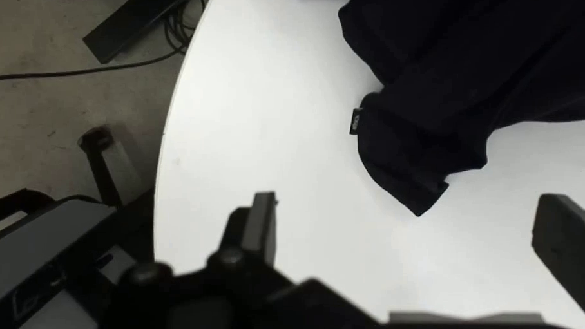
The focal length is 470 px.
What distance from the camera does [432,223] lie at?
41.0 cm

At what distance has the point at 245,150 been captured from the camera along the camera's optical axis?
0.41m

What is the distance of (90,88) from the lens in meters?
1.28

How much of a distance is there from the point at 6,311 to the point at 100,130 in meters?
0.84

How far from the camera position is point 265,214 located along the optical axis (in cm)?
14.0

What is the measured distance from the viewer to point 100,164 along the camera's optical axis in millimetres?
1215

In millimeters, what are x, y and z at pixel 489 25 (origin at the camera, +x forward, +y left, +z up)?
(291, -124, 88)

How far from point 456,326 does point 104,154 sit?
1.33 metres

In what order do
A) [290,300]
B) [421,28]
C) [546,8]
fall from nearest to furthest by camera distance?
[290,300]
[546,8]
[421,28]

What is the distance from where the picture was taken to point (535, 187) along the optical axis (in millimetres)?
397

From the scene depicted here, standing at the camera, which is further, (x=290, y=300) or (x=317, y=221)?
(x=317, y=221)

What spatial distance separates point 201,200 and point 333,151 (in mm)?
123

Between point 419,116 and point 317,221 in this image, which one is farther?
point 317,221

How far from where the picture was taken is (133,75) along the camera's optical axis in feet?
4.15

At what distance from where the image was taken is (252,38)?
1.283 ft

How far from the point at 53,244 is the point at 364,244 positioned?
456 mm

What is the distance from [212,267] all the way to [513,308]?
390mm

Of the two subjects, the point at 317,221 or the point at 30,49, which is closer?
the point at 317,221

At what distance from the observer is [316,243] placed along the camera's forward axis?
420 millimetres

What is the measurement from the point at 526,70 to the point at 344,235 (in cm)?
20.1

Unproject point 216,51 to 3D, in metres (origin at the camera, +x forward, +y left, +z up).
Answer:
(0.395, 0.063, 0.095)

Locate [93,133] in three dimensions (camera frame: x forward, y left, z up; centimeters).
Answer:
(127.3, 52.4, 8.2)

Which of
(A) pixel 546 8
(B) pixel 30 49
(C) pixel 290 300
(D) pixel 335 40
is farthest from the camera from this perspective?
(B) pixel 30 49
